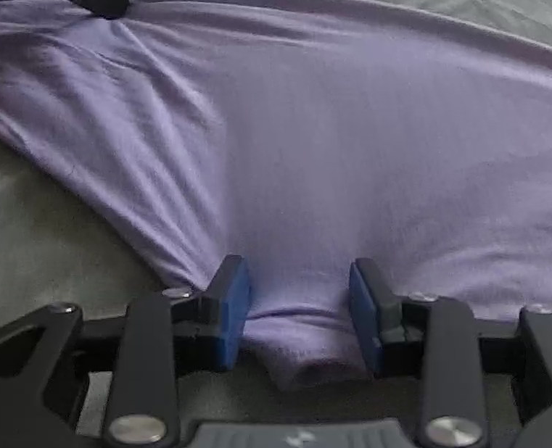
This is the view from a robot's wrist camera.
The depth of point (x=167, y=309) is 3.7 inches.
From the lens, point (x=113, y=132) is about 7.5 inches away.
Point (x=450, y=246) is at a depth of 6.6 inches.
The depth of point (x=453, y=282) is 6.2 inches.
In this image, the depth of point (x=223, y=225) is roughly 6.9 inches.
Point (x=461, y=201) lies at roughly 7.0 inches from the camera.
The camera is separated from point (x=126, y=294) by 6.2 inches.
